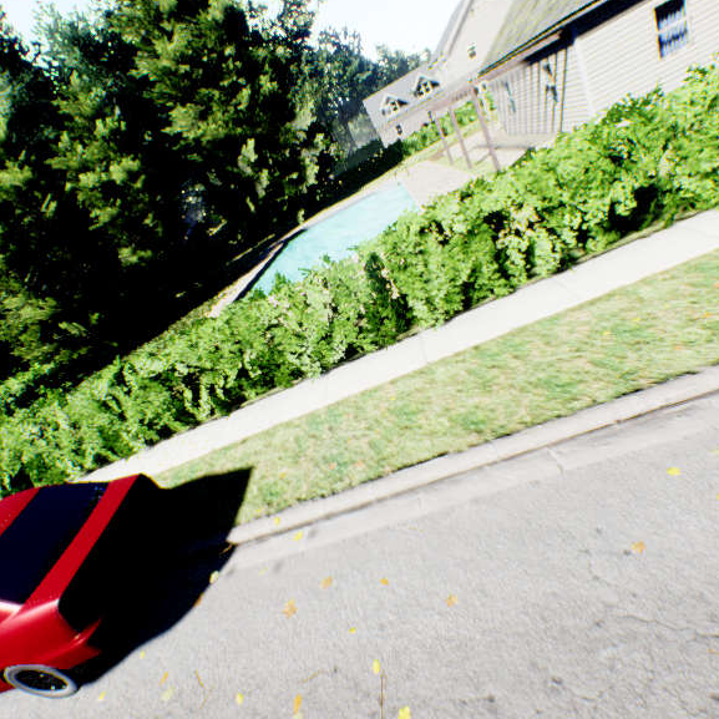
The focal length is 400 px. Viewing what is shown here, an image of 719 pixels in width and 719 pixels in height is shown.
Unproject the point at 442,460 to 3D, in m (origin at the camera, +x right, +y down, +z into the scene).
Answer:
(0.87, 1.05, 4.23)

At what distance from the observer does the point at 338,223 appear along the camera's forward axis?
33.3 meters

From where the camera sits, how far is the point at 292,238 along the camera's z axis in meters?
32.5

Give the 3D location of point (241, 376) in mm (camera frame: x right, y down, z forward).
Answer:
(-2581, 371, 8600)

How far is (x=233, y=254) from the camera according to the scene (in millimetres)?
46829

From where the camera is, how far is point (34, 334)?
735 inches

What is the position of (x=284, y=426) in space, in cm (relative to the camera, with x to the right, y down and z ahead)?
(-121, 107, 639)

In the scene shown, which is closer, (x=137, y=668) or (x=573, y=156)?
(x=137, y=668)

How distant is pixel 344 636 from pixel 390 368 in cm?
379

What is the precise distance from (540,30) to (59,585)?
62.0 ft

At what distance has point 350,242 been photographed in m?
29.9

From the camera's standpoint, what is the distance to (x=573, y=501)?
3361 millimetres

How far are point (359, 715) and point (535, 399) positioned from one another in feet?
10.4

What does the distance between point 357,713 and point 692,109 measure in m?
7.58

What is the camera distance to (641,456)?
3.42 m

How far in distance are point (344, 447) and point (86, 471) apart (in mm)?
7199

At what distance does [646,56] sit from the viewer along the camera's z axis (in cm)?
1242

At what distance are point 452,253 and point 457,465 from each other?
11.3ft

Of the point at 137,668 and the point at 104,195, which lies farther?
the point at 104,195

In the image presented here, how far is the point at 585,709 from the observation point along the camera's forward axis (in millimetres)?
2337

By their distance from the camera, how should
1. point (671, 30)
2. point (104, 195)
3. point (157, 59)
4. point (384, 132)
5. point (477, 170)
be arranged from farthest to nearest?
point (384, 132)
point (157, 59)
point (104, 195)
point (477, 170)
point (671, 30)

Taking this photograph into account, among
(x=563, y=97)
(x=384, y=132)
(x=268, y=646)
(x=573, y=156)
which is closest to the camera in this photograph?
(x=268, y=646)

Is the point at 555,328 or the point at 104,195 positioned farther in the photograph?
the point at 104,195
